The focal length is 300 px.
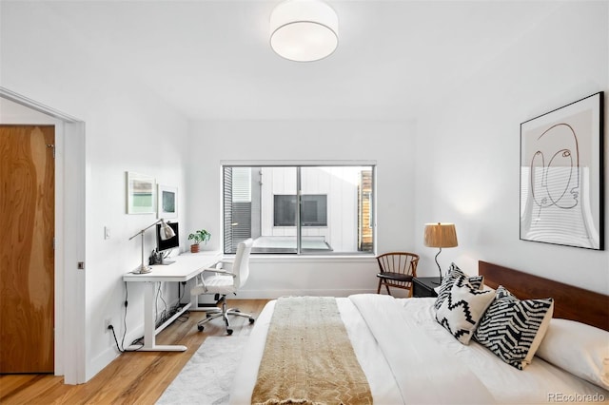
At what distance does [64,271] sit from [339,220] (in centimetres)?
351

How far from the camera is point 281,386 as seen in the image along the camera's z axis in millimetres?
1394

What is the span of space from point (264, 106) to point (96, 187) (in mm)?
2150

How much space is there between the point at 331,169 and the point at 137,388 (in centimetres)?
362

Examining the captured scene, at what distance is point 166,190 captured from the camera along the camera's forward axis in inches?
147

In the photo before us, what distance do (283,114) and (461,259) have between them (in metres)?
2.89

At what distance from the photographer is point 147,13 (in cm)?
204

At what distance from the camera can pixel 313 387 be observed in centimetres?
139

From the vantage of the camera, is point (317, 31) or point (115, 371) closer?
point (317, 31)

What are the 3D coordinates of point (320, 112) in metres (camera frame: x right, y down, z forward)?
(0.22, -1.24, 4.09)

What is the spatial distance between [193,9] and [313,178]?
10.1 feet

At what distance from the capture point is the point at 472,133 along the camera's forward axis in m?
2.98

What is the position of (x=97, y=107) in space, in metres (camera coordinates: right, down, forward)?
(-1.78, -0.81, 2.55)

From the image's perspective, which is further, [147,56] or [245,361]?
[147,56]

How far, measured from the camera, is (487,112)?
9.02 feet

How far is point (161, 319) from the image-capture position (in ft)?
11.7

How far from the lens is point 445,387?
1.36 m

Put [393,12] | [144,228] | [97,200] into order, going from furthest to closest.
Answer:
[144,228], [97,200], [393,12]

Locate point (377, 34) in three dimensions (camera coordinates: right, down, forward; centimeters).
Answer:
(55, -128, 225)

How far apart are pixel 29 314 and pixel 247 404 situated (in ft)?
7.60

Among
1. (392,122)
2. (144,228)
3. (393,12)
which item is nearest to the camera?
(393,12)

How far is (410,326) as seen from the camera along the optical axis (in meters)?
1.97
